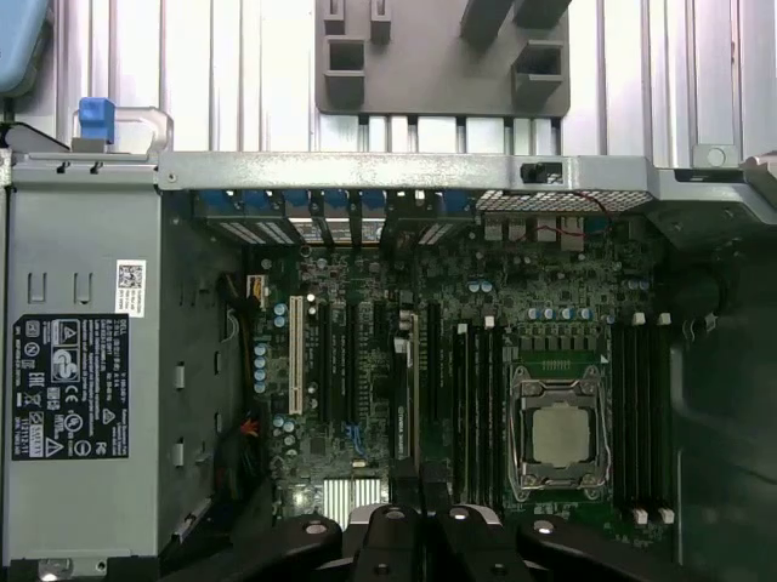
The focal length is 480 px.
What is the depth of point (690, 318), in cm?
35.2
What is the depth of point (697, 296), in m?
0.342
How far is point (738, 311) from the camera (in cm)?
30.7
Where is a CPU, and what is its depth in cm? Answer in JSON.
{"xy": [561, 432], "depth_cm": 36.0}
